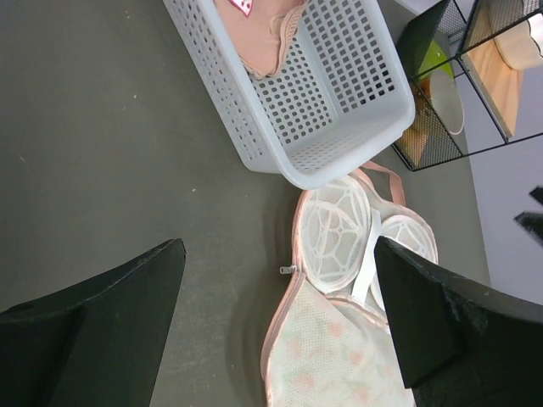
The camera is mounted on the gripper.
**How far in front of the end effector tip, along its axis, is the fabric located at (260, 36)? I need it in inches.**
~12.4 in

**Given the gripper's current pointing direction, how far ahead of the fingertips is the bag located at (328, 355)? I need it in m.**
~0.028 m

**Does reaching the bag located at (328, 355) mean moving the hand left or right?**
right

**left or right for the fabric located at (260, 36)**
left

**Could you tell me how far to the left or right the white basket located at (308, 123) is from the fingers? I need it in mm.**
41 mm to the right

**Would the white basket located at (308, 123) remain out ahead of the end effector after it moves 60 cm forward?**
no

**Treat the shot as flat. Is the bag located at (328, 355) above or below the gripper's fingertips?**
below

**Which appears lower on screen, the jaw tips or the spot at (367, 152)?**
the jaw tips

